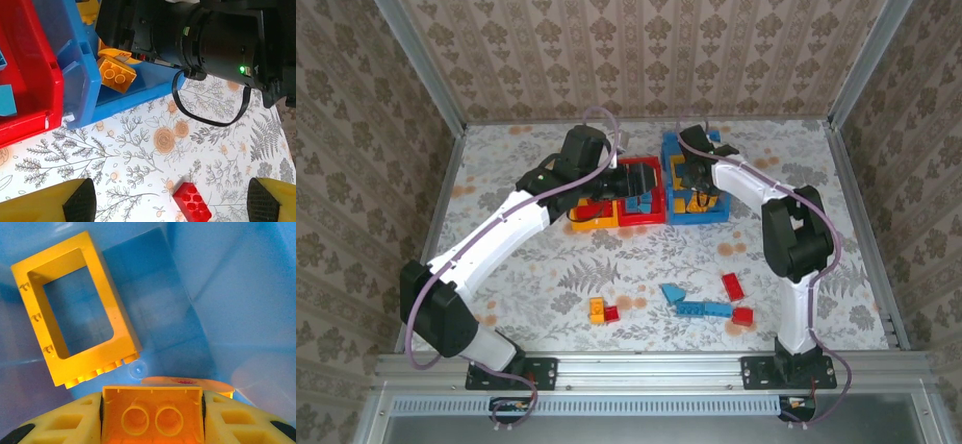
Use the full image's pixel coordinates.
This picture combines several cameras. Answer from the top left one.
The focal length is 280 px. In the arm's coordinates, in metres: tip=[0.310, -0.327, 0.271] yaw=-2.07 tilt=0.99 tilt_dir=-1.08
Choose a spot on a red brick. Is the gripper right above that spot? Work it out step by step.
Red brick: pixel (193, 203)
Going straight down, the gripper lands at: (12, 185)
Gap right in the picture ≈ 0.235 m
Gap up in the picture ≈ -0.028 m
Picture right, in the arm's axes = (cos(yaw), sin(yaw)) = (cos(-2.07), sin(-2.07)) = (-0.479, -0.878)
Picture up, in the arm's axes = (-sin(yaw), cos(yaw)) = (0.878, -0.479)
Move = gap right · picture right + gap up · picture up = 0.235 · (-0.479, -0.878) + (-0.028) · (0.878, -0.479) = (-0.137, -0.193) m
Goal = tip + move = (0.310, -0.327) + (-0.137, -0.193) = (0.173, -0.520) m
Distance to move = √((-0.137)² + (-0.193)²) = 0.237 m
Lined up (within 0.02 m)? 0.237 ≥ 0.02, so no
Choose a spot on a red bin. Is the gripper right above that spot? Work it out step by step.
Red bin: pixel (23, 12)
Going straight down, the gripper lands at: (12, 185)
Gap right in the picture ≈ -0.029 m, after correcting for the viewing angle (in raw pixels, the point is right of the landing spot)
Gap up in the picture ≈ 0.151 m
Picture right, in the arm's axes = (cos(yaw), sin(yaw)) = (cos(-2.07), sin(-2.07)) = (-0.479, -0.878)
Picture up, in the arm's axes = (-sin(yaw), cos(yaw)) = (0.878, -0.479)
Move = gap right · picture right + gap up · picture up = -0.029 · (-0.479, -0.878) + 0.151 · (0.878, -0.479) = (0.146, -0.047) m
Goal = tip + move = (0.310, -0.327) + (0.146, -0.047) = (0.456, -0.374) m
Distance to move = √(0.146² + (-0.047)²) = 0.153 m
Lined up (within 0.02 m)? 0.153 ≥ 0.02, so no
